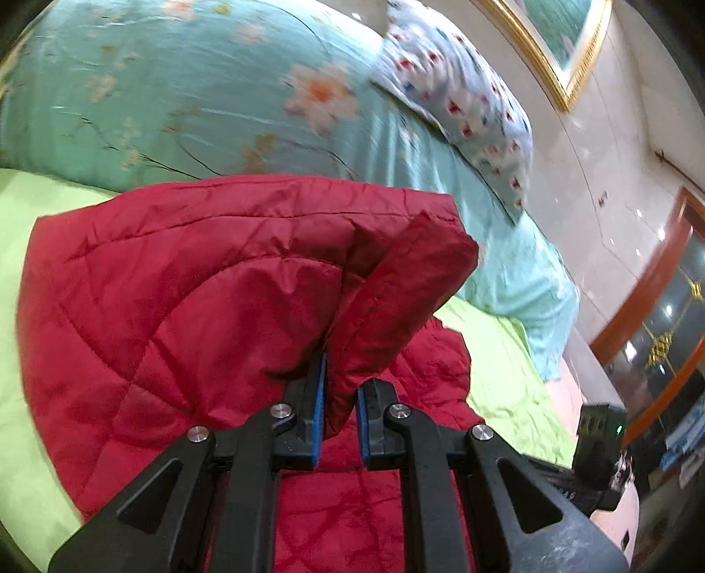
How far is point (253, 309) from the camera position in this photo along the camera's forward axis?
11.6cm

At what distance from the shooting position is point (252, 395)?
110 mm

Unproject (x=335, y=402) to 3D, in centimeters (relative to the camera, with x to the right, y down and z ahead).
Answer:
(-0.2, 4.6, 10.3)

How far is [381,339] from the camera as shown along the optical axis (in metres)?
0.106

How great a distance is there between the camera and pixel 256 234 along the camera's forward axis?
0.126m

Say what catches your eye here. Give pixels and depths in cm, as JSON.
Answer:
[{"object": "sleeve", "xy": [397, 300], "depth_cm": 10.5}, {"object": "pale pillow", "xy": [466, 92], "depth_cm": 34.2}]

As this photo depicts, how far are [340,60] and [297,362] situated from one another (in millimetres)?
354

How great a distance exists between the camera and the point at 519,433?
16.45 inches

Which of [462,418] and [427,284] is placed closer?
[427,284]

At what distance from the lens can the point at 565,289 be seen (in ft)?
2.594

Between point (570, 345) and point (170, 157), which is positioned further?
point (570, 345)

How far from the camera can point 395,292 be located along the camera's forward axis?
10.6 cm

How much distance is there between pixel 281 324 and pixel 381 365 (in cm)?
4.8

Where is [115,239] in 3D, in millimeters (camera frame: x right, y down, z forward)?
(-117, -25, 104)

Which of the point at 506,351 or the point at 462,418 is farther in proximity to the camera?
the point at 506,351

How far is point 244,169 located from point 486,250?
0.590 metres

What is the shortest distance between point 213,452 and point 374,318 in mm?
76

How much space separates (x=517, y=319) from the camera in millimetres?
795
